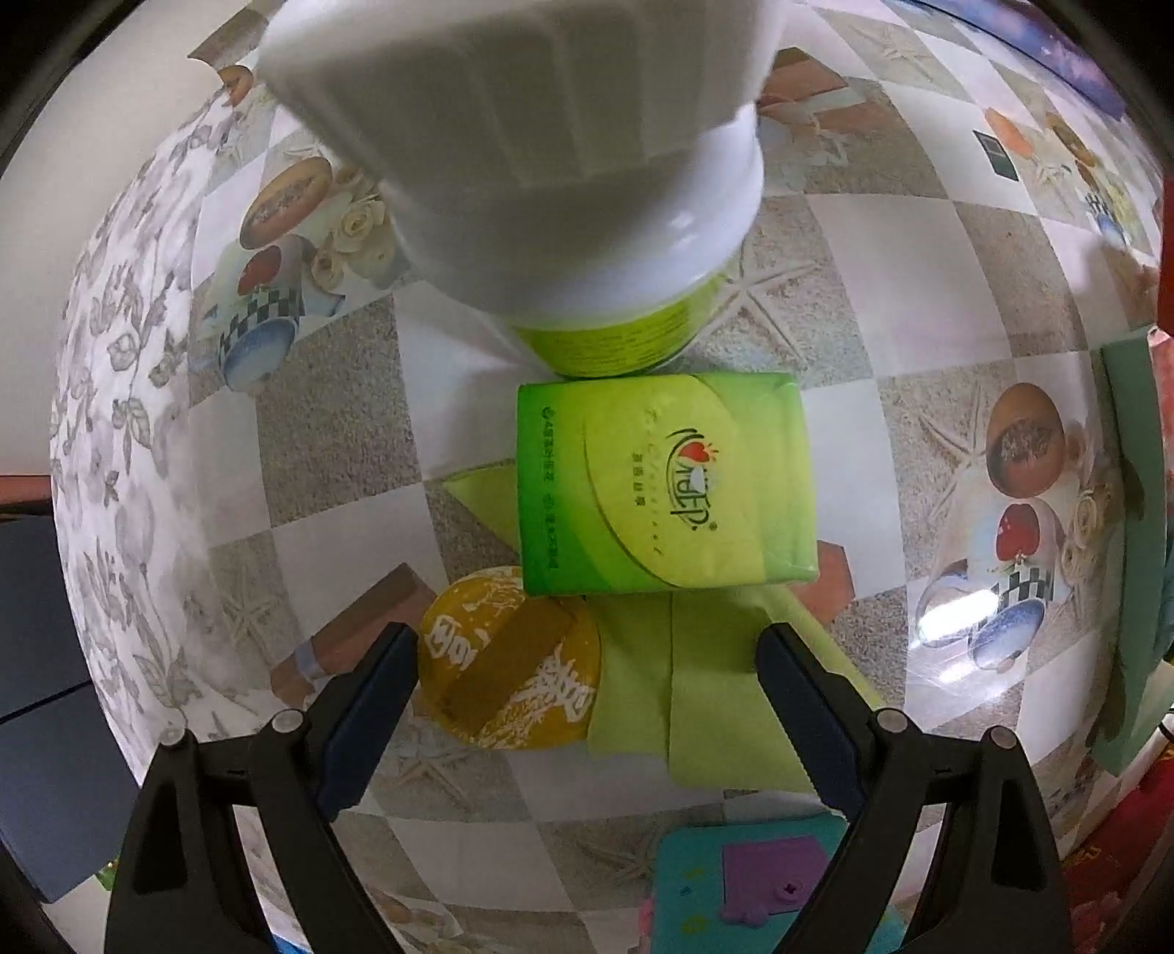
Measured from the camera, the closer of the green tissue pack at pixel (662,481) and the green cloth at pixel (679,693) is the green tissue pack.
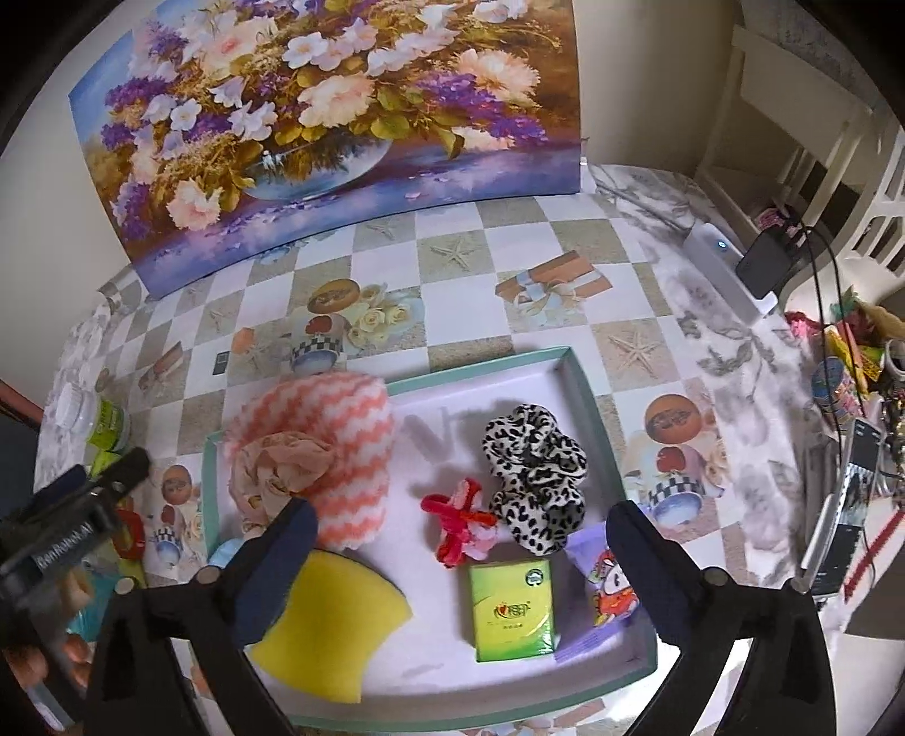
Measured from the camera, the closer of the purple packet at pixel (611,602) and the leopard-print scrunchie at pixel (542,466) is the purple packet.
